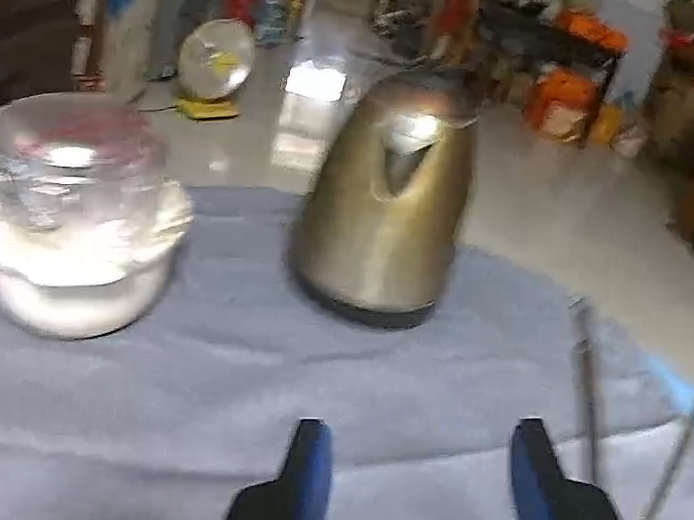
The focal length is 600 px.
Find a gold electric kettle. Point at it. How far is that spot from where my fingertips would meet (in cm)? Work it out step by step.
Where the fingertips would meet: pixel (413, 439), depth: about 13.1 cm
Gold electric kettle: pixel (387, 198), depth: about 48.3 cm
Forward = object depth - fingertip depth = 48.3 - 13.1 = 35.2 cm
Right of the fingertips: about -2.2 cm
Down from the fingertips: about -10.4 cm
Total distance = sqrt(forward^2 + right^2 + down^2) = sqrt(35.2^2 + (-2.2)^2 + (-10.4)^2) = 36.8 cm
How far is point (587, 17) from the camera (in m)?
3.72
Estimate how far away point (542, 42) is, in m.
3.90
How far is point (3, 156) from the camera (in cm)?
32.0
